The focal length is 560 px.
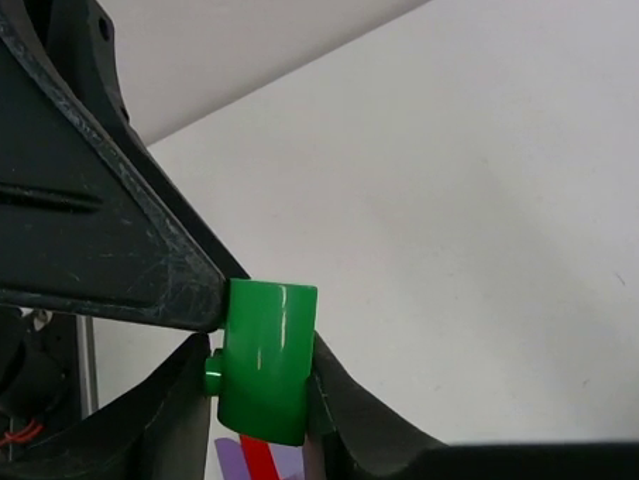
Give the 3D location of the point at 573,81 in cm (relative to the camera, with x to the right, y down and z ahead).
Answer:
(22.3, -13.9, 51.6)

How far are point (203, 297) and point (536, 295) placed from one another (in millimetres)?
347

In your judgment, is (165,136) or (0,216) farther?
(165,136)

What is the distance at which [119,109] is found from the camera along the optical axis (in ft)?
0.570

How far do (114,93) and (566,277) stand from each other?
347 millimetres

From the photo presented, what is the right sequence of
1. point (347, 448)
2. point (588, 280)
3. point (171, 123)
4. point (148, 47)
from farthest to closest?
point (171, 123)
point (148, 47)
point (588, 280)
point (347, 448)

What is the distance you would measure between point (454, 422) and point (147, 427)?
0.334 metres

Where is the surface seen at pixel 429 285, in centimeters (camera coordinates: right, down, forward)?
(8.5, 3.6, 44.4)

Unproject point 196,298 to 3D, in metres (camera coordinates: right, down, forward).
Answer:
(-0.026, 0.013, 0.118)

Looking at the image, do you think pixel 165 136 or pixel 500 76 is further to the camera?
pixel 165 136

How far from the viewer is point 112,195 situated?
4.69 inches

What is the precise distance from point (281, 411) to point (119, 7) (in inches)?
21.87

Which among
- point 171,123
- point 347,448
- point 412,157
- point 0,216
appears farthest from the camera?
point 171,123

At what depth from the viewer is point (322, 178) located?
0.547 metres

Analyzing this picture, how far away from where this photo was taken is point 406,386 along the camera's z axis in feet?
1.323

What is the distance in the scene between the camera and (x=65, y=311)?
0.114 m

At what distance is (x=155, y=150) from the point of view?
0.662m

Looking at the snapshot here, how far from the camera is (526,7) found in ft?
1.932

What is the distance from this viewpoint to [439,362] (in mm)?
406

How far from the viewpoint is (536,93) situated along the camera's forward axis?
52.1 centimetres

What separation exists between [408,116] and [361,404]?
49.2 centimetres
